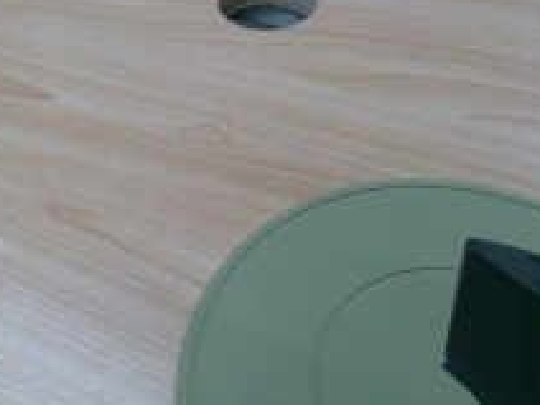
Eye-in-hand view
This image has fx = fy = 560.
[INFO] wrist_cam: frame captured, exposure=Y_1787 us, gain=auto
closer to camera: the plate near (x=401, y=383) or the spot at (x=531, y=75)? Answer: The plate near (x=401, y=383)
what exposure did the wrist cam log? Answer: The logged exposure is Y_1787 us.
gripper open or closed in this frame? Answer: Can't tell, since only one dark part at the right edge is visible and the other side is out of frame.
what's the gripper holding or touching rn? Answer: Nothing is clearly held; the dark finger overlaps the green round plate in view, but I can't tell if it's touching it.
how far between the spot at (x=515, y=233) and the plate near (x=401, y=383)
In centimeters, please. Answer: 6.9 cm
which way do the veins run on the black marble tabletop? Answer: The tabletop isn't black marble, it's a light surface with a wood-grain look.
